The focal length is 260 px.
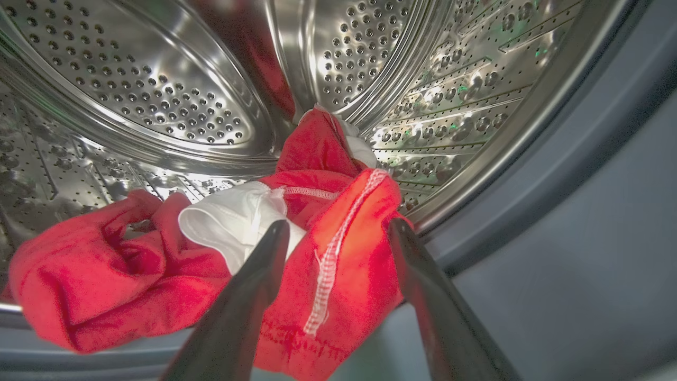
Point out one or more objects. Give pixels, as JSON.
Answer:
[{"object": "steel drum", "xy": [159, 95]}, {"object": "red clothes", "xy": [328, 254]}, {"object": "grey rubber gasket", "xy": [582, 211]}]

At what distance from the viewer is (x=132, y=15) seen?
0.830ft

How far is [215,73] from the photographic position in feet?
1.008

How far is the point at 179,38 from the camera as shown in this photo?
28.0 centimetres

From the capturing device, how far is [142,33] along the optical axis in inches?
10.42
